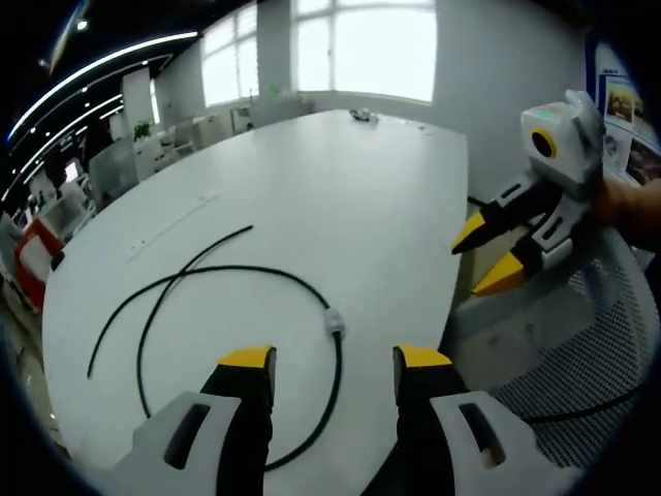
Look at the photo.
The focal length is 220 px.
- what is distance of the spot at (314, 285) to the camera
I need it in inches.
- 11.8in.
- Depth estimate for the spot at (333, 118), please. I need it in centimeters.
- 128.7cm.
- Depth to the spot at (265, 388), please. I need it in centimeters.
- 7.3cm.
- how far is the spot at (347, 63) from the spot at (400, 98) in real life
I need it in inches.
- 27.5in.
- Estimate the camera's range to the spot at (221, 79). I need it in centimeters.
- 231.3cm.
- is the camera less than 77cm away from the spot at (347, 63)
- No.
